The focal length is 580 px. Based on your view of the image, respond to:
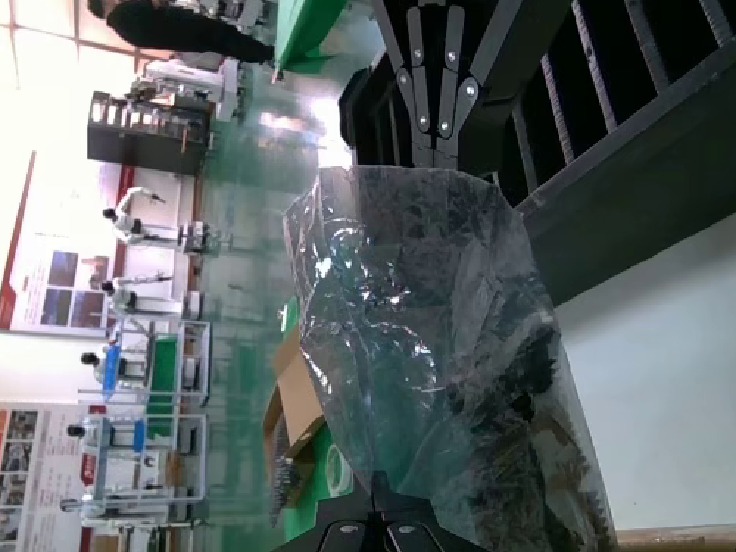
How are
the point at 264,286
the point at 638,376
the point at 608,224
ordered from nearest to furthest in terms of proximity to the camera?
the point at 608,224 → the point at 638,376 → the point at 264,286

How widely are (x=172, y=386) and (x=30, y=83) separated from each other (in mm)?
4795

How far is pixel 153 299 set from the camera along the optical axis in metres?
7.143

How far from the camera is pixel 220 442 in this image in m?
5.748

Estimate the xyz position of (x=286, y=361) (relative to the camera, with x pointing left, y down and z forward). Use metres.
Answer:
(0.191, 0.199, 1.343)

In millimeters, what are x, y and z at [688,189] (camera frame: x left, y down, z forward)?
(-215, -58, 393)

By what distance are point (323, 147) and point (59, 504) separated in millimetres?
5549

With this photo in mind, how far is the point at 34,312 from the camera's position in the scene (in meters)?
7.133

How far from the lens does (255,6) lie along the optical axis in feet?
17.867

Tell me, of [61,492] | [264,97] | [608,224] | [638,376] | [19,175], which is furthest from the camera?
[19,175]

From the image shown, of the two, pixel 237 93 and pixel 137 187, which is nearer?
pixel 237 93

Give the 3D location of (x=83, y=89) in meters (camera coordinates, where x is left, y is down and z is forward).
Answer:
(4.007, -2.631, 7.947)

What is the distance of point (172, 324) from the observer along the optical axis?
279.35 inches

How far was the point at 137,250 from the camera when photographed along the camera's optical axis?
7.629m

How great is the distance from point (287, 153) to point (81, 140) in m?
4.861

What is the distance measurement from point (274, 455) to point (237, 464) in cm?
399.8

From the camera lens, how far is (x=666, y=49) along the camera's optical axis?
358 millimetres

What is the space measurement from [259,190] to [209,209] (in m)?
2.861

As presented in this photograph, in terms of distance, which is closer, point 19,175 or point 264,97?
point 264,97

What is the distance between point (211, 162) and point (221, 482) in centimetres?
461.0

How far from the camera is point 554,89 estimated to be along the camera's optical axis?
0.436 m

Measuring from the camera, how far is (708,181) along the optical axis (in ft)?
1.268

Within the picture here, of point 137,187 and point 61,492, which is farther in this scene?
point 137,187
